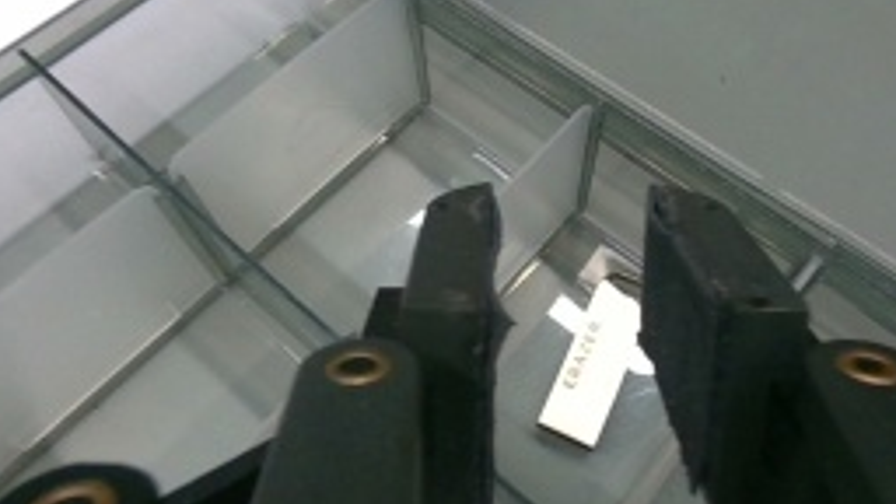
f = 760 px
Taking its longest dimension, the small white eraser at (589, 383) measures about 3 cm.
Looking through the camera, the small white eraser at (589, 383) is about 15 cm away.
